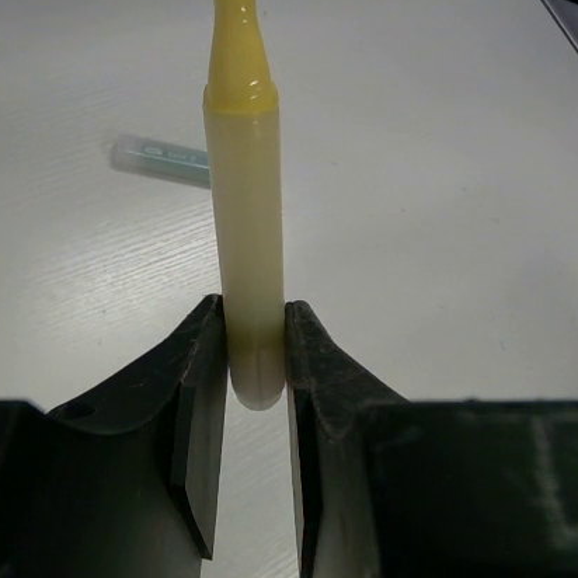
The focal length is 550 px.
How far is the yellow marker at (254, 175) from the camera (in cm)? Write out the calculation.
Physical size ~ 1.3 cm
Endpoints: (211, 179), (280, 174)
Apparent size = sqrt((280 - 211)**2 + (179 - 174)**2) = 69 px
Distance from the camera = focal length * physical size / apparent size = 550 * 1.3 / 69 = 10.4 cm
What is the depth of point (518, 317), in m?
0.499
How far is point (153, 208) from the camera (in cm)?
40.5
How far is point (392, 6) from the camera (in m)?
0.596
